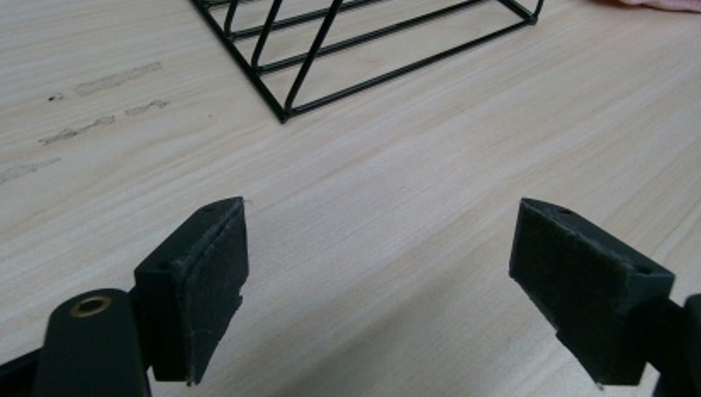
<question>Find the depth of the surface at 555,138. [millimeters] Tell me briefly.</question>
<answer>Roughly 195 mm from the viewpoint.</answer>
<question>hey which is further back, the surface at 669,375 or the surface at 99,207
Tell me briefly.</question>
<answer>The surface at 99,207, I'd say.</answer>
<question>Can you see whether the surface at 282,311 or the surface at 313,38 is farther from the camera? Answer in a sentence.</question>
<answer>The farther one is the surface at 313,38.</answer>
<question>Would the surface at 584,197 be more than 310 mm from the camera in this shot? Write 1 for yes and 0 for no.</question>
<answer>0</answer>
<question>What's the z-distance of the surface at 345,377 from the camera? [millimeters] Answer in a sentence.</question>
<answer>I'd say 123 mm.</answer>
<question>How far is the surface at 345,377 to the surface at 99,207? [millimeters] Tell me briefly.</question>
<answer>Estimated: 113 mm.</answer>
